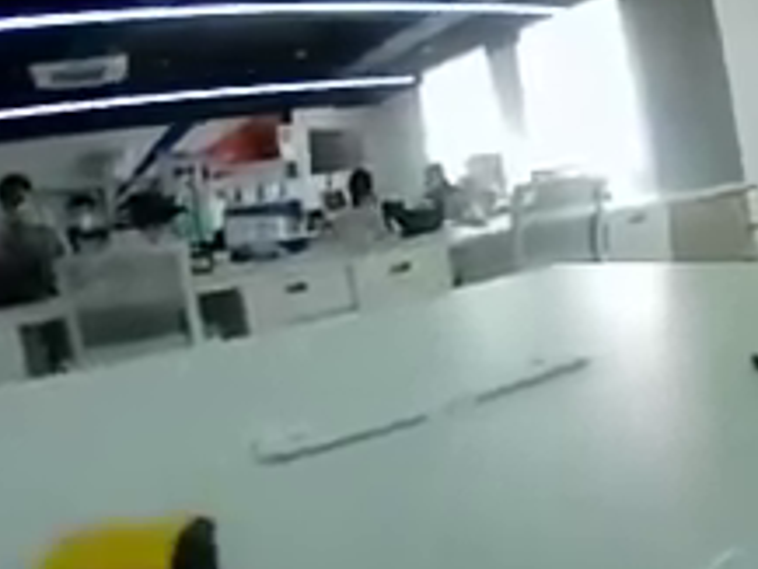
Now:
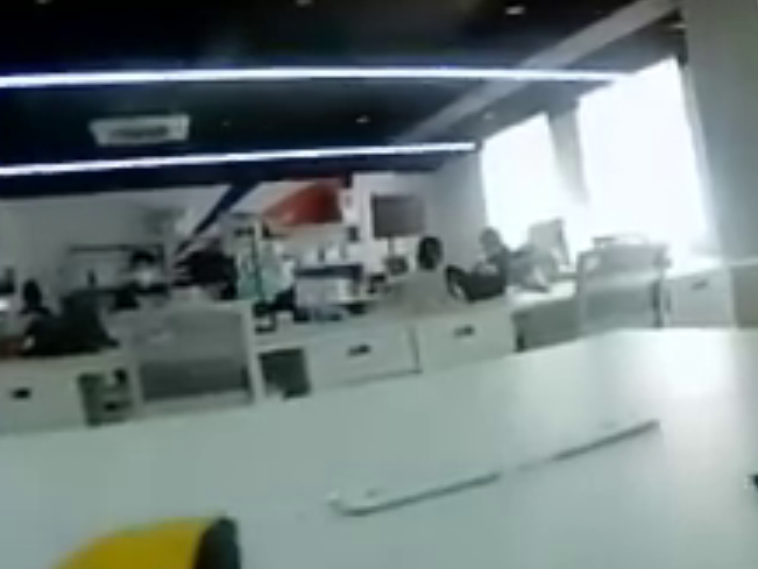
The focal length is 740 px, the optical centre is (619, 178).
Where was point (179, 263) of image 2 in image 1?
[119, 206]
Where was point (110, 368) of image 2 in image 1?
[49, 317]
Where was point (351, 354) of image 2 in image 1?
[288, 292]
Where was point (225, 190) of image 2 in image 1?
[164, 130]
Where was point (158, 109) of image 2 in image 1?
[97, 51]
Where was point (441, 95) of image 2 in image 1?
[381, 30]
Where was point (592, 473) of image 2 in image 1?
[522, 414]
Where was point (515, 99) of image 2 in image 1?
[454, 32]
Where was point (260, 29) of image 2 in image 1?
out of view
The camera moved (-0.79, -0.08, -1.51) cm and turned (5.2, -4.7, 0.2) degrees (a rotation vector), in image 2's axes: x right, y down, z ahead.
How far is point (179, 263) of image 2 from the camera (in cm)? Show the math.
In image 1: (119, 206)
Lens distortion: too large to triangulate
Depth ≈ 585.5 cm
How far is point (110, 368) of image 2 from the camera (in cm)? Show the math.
In image 1: (49, 317)
Lens distortion: too large to triangulate
Depth ≈ 185.7 cm
